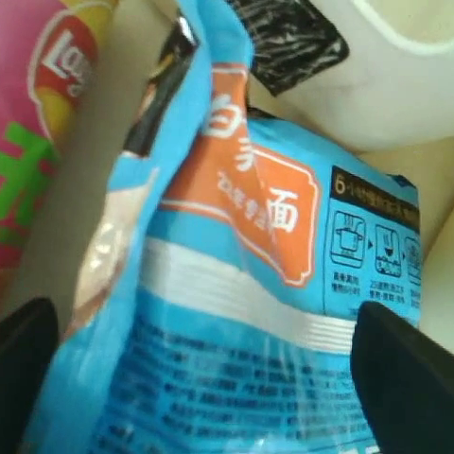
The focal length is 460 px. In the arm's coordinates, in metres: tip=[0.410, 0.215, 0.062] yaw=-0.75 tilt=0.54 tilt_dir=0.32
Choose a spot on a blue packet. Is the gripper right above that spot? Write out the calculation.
Blue packet: pixel (226, 360)
Spot straight below the gripper: (213, 330)
Offset right in the picture ≈ -0.005 m (as if seen from straight overhead; perspective puts the point's pixel right of the landing spot)
Offset up in the picture ≈ -0.002 m
Picture right, in the arm's axes = (cos(yaw), sin(yaw)) = (cos(-0.75), sin(-0.75)) = (0.732, -0.682)
Picture up, in the arm's axes = (-sin(yaw), cos(yaw)) = (0.682, 0.732)
Move = offset right * picture right + offset up * picture up = -0.005 * (0.732, -0.682) + (-0.002) * (0.682, 0.732) = (-0.005, 0.002) m
Target = tip + move = (0.410, 0.215) + (-0.005, 0.002) = (0.405, 0.217) m
Distance to move = sqrt((-0.005)^2 + 0.002^2) = 0.005 m
Lined up (within 0.02 m)? 0.005 < 0.02, so yes
